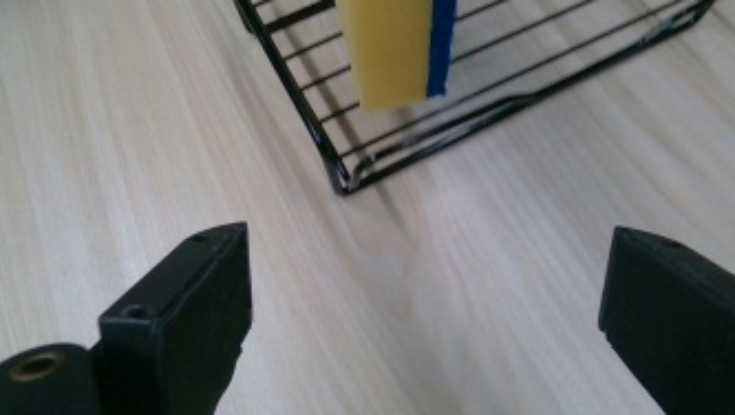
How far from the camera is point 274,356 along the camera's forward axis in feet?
0.61

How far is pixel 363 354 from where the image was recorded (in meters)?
0.18

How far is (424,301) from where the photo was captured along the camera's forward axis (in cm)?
18.8

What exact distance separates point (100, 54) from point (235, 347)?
0.23 m

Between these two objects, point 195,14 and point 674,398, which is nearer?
point 674,398

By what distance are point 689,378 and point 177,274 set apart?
8.3 centimetres

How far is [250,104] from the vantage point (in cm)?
23.3

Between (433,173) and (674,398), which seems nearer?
(674,398)

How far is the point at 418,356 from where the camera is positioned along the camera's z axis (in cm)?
18.0

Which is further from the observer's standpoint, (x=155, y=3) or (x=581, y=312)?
(x=155, y=3)

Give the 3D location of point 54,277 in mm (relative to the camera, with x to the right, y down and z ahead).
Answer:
(-134, 30, 206)

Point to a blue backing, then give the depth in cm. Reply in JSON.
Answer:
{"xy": [444, 16], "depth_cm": 14.7}

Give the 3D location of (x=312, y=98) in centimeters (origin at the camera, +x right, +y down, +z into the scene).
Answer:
(-2.6, -5.2, 23.1)

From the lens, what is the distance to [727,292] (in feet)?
0.23

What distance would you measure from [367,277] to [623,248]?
0.383ft

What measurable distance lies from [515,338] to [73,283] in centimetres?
18.3

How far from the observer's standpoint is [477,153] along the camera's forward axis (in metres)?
0.21

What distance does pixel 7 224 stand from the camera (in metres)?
0.22
